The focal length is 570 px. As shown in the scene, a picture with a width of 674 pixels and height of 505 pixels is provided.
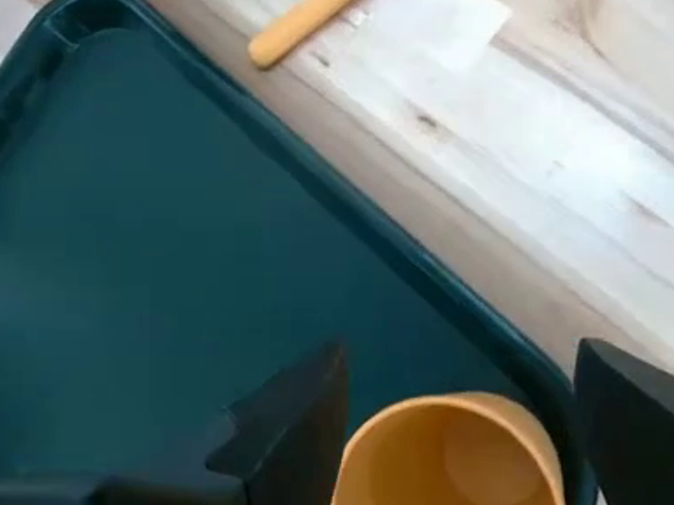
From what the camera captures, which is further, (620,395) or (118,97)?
(118,97)

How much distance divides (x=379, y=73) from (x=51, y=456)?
31.4 cm

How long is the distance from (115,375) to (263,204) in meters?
0.143

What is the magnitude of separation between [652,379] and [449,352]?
208 mm

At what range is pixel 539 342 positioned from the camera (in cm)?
27.1

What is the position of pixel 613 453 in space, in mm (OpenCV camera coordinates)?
(43, 31, 84)

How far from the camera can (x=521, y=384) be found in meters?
0.266

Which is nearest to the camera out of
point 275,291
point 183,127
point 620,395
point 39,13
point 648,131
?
point 620,395

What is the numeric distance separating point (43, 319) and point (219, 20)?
226 millimetres

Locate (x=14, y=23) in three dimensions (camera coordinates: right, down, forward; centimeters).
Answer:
(-23.6, -16.9, 45.5)

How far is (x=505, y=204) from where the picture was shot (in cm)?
28.6

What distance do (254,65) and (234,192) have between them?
0.079m

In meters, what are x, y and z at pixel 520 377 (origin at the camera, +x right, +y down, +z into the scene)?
(0.088, 0.060, 0.265)

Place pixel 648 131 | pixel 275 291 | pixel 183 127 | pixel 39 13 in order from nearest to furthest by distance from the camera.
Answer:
pixel 648 131 < pixel 275 291 < pixel 183 127 < pixel 39 13

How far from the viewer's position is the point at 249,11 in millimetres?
366

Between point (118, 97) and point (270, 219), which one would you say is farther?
point (118, 97)

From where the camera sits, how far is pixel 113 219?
1.268ft

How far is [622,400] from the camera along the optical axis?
0.080m

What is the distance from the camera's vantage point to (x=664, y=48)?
0.263 metres

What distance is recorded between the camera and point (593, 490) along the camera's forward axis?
23.9 centimetres

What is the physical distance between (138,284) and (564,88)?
275 millimetres

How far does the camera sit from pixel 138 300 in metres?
0.371

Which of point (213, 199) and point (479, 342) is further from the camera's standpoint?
point (213, 199)
